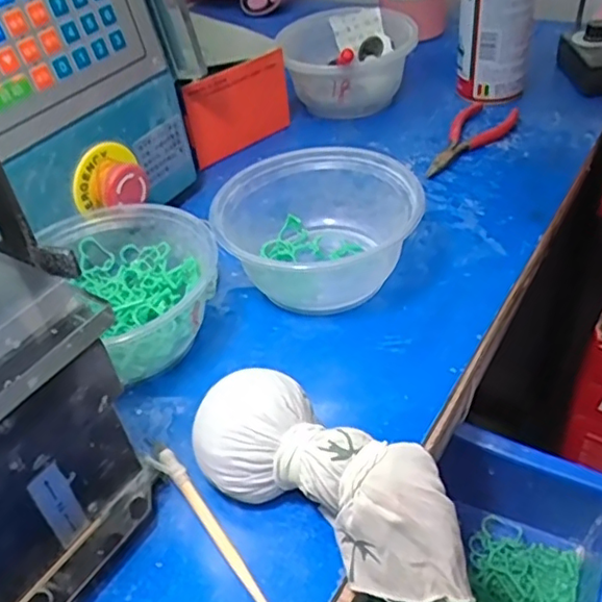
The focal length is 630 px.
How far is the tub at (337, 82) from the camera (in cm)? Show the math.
Edges: (275, 41), (417, 41)
True span ≈ 14.1 cm
Span in pixels = 417 - 275 = 142 px
Depth = focal length × true span / span in pixels = 630 × 14.1 / 142 = 62.6 cm
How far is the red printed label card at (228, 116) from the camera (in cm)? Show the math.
Edges: (186, 127), (287, 87)
True span ≈ 9.8 cm
Span in pixels = √((287 - 186)² + (127 - 87)²) = 109 px
Depth = focal length × true span / span in pixels = 630 × 9.8 / 109 = 56.6 cm
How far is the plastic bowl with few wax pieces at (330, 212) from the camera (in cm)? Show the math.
Edges: (209, 213), (424, 213)
True span ≈ 14.7 cm
Span in pixels = 424 - 209 = 215 px
Depth = focal length × true span / span in pixels = 630 × 14.7 / 215 = 43.1 cm
